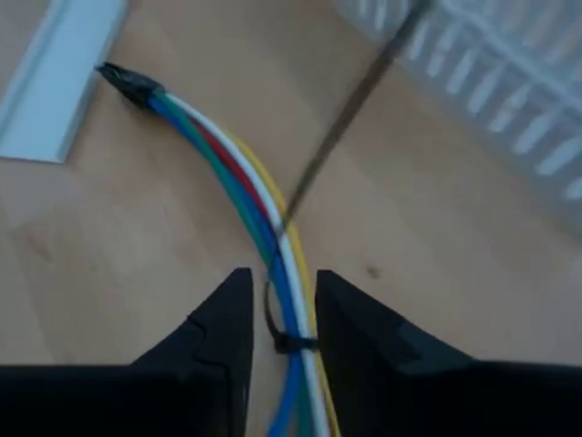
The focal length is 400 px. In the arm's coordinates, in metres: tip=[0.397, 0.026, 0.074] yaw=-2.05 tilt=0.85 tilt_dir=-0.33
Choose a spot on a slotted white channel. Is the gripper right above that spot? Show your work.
Slotted white channel: pixel (529, 73)
Spot straight below the gripper: (292, 332)
Offset right in the picture: about 0.109 m
Offset up in the picture: about 0.098 m
Picture right, in the arm's axes = (cos(yaw), sin(yaw)) = (cos(-2.05), sin(-2.05)) = (-0.461, -0.887)
Picture up, in the arm's axes = (-sin(yaw), cos(yaw)) = (0.887, -0.461)
Move = offset right * picture right + offset up * picture up = 0.109 * (-0.461, -0.887) + 0.098 * (0.887, -0.461) = (0.037, -0.142) m
Target = tip + move = (0.397, 0.026) + (0.037, -0.142) = (0.434, -0.116) m
Distance to move = sqrt(0.037^2 + (-0.142)^2) = 0.147 m
Lined up (within 0.02 m)? 0.147 >= 0.02, so no
